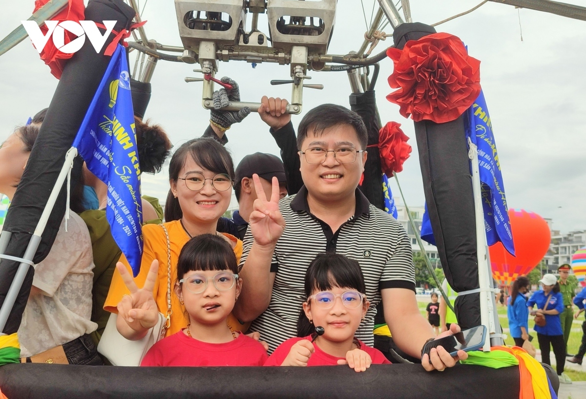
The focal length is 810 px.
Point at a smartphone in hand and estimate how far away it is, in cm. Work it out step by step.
Position in the image: (460, 341)
Edges: (423, 349), (486, 335)
Size in the image = sqrt((486 - 423)**2 + (349 - 335)**2) = 65 px
True size ~ 12.1 cm
Depth = focal length * true size / size in the image = 810 * 12.1 / 65 = 150.8 cm
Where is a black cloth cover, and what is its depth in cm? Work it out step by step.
Position in the image: (449, 196)
Edges: (416, 23), (472, 325)
Size in the image = sqrt((472 - 416)**2 + (325 - 23)**2) = 307 px
True size ~ 65.8 cm
Depth = focal length * true size / size in the image = 810 * 65.8 / 307 = 173.6 cm
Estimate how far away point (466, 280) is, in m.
1.705
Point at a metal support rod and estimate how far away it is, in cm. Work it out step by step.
Position in the image: (250, 105)
Edges: (203, 104), (301, 109)
Size in the image = sqrt((301 - 203)**2 + (109 - 104)**2) = 98 px
True size ~ 25.5 cm
Depth = focal length * true size / size in the image = 810 * 25.5 / 98 = 210.8 cm
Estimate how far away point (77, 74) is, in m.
1.763
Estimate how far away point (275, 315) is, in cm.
181.4
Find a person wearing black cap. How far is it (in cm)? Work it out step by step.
Position in the image: (248, 190)
Edges: (228, 232), (272, 154)
Size in the image = sqrt((272 - 228)**2 + (232 - 154)**2) = 90 px
True size ~ 28.6 cm
Depth = focal length * true size / size in the image = 810 * 28.6 / 90 = 257.4 cm
